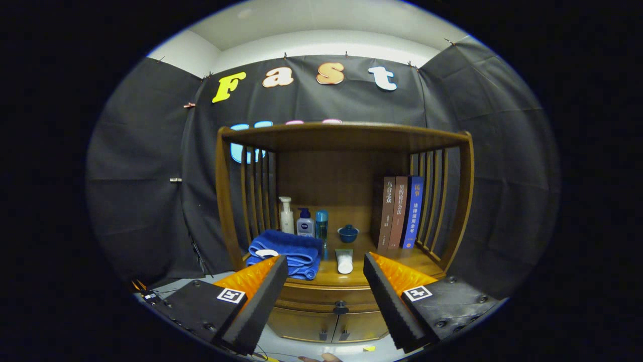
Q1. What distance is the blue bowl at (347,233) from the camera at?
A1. 52.3 cm

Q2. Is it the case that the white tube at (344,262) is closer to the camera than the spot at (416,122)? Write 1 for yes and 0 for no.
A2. 1

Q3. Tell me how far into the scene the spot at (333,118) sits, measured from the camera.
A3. 96.7 cm

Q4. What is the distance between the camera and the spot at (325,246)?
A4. 51.9 cm

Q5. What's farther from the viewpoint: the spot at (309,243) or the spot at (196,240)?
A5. The spot at (196,240)

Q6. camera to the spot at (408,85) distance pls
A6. 98.1 cm

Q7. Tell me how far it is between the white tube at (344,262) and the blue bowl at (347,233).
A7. 15.2 cm

